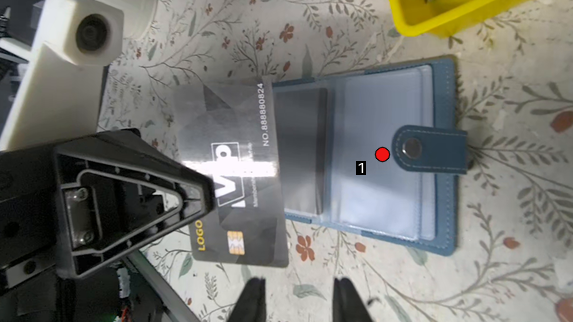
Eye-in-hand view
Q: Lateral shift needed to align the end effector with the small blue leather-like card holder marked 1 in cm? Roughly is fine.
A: Centering the tool tip on the small blue leather-like card holder marked 1 calls for a sideways translation of 5 cm right.
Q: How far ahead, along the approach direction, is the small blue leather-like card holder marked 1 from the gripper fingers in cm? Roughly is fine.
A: Along the tool axis, the small blue leather-like card holder marked 1 sits beyond the tool tip by 11 cm.
